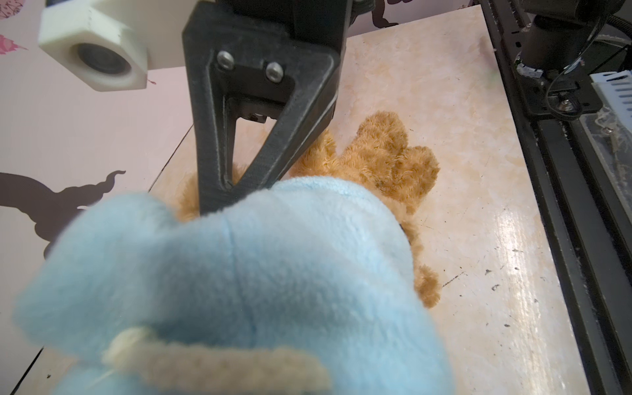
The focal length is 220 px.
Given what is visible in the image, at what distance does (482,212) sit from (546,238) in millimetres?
58

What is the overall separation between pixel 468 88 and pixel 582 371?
34.9 cm

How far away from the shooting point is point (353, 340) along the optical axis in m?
0.06

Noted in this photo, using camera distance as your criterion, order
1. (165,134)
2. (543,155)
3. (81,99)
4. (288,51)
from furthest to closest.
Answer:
(165,134) > (81,99) > (543,155) > (288,51)

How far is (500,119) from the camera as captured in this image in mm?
317

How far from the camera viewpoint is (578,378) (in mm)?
175

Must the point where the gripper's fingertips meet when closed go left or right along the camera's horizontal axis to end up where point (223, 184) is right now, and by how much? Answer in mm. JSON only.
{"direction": "left", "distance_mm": 38}

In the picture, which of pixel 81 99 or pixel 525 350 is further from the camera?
pixel 81 99

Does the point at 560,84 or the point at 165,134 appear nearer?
the point at 560,84

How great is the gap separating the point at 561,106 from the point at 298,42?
14.68 inches

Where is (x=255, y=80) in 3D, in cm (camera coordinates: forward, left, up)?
(9.6, 2.8, 4.4)

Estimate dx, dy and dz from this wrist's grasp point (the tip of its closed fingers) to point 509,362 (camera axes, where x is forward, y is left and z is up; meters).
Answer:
(0.098, -0.166, -0.092)

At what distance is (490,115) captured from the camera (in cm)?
32.6

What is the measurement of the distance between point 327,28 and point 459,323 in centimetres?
26.1

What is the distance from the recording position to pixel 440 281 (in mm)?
239

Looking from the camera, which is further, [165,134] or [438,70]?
[165,134]

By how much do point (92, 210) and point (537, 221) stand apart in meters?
0.35

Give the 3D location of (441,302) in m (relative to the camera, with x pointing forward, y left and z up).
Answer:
(0.229, -0.127, -0.111)

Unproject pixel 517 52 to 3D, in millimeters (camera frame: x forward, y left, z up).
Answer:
(353, -319, 203)

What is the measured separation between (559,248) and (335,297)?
0.28 m

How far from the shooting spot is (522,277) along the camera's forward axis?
0.716 feet

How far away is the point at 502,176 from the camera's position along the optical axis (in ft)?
0.90

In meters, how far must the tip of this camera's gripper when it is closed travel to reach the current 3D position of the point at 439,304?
0.19

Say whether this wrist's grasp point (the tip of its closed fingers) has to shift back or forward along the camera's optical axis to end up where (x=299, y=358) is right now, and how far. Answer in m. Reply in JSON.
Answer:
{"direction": "back", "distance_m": 0.035}

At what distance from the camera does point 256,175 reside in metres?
0.09

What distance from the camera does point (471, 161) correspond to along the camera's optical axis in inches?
11.75

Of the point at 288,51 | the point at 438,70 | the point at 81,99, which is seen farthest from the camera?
the point at 81,99
